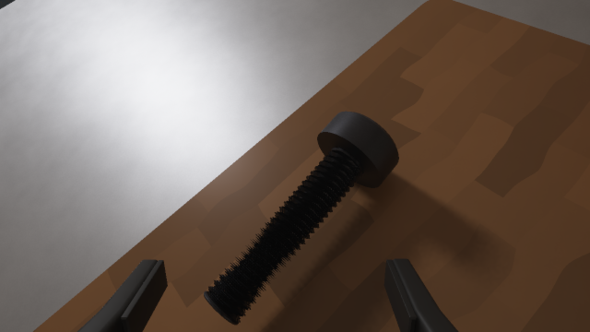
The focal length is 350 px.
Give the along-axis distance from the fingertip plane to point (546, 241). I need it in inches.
0.6
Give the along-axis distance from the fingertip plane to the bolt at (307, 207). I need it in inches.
1.0
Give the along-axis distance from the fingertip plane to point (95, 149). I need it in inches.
4.8
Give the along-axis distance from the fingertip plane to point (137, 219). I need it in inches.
2.7
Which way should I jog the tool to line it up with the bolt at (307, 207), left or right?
right
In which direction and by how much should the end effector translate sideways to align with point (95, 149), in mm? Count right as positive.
-135
